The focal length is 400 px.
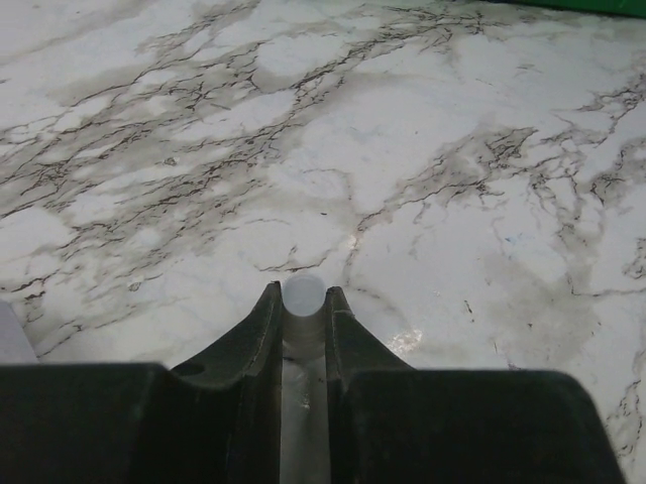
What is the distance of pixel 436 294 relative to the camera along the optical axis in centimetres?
16.8

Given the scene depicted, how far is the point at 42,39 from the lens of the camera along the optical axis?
245 mm

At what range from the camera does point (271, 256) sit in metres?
0.17

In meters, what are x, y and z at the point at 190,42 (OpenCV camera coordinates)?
(-0.088, -0.133, 0.256)

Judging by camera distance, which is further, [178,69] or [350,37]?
[350,37]

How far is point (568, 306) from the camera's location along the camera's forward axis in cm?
17.0

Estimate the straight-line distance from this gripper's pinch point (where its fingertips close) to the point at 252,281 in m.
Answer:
0.03

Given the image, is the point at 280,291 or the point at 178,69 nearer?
the point at 280,291

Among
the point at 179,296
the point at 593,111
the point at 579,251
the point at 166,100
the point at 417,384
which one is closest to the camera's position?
the point at 417,384

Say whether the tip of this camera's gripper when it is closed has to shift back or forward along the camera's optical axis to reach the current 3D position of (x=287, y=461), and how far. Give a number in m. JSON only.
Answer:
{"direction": "back", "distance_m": 0.020}

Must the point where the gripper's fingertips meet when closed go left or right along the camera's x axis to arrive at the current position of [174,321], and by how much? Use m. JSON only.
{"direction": "left", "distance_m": 0.052}

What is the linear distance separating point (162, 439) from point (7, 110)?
0.805 ft

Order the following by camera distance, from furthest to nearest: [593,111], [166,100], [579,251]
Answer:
[593,111] > [166,100] > [579,251]

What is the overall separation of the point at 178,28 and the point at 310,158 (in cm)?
14.8

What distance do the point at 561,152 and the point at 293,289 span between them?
18.6 centimetres

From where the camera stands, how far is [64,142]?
199 mm

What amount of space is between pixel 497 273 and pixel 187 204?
0.476ft

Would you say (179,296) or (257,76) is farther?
(257,76)

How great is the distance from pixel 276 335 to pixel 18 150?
182 millimetres

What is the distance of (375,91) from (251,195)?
0.11 meters

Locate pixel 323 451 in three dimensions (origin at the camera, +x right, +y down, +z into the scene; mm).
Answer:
(-1, 69, 132)

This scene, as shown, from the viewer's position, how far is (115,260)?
0.540 ft

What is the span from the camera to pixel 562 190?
20.8 centimetres

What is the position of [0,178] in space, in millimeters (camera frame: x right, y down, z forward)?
(-152, -32, 183)

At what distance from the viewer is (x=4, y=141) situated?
196 millimetres

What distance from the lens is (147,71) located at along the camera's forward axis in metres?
0.24

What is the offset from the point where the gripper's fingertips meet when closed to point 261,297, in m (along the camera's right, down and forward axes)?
(-0.015, -0.002, -0.017)
